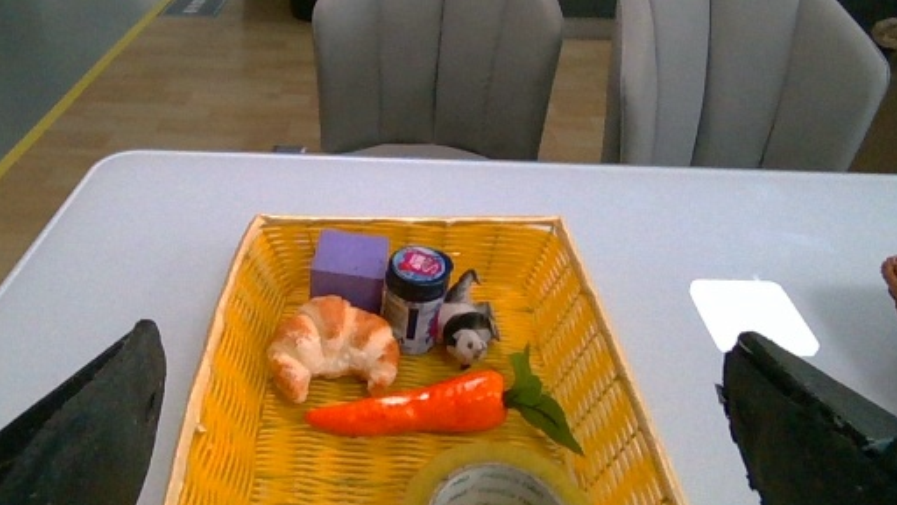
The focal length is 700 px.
**wrist camera: gripper needs up or down to point at the tape?
a. down
b. up**
a

**so is the tape left of the tool tip or what
a. No
b. Yes**
a

**Advance the TCP 50 centimeters along its approach direction: would it remain short of the tape?
a. No
b. Yes**
a

